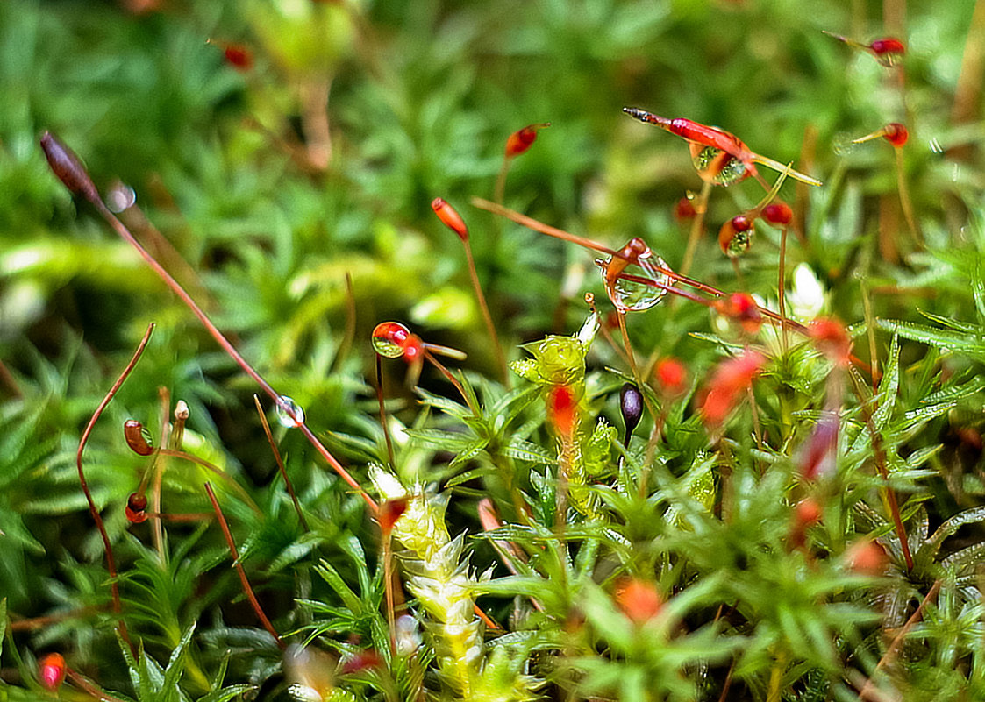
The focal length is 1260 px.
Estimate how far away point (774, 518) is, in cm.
3.5
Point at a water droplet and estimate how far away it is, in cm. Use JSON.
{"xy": [637, 289], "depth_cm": 4.1}
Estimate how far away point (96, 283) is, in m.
0.053
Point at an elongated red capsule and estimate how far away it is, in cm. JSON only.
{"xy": [69, 168], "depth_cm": 4.2}
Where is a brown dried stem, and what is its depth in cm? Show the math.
Pixel: (89, 494)
Opposite edges: (128, 645), (152, 323)
Span in the image = √((152 - 128)² + (645 - 323)²) = 323 px
Real span ≈ 1.0 cm
Distance = focal length × real span / span in the image = 1260 × 1.0 / 323 = 3.9 cm
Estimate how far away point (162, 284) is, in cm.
5.2
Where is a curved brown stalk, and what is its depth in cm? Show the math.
Pixel: (92, 194)
Opposite edges: (41, 138), (375, 510)
Span in the image = √((375 - 41)² + (510 - 138)²) = 500 px
Real span ≈ 1.7 cm
Distance = focal length × real span / span in the image = 1260 × 1.7 / 500 = 4.3 cm
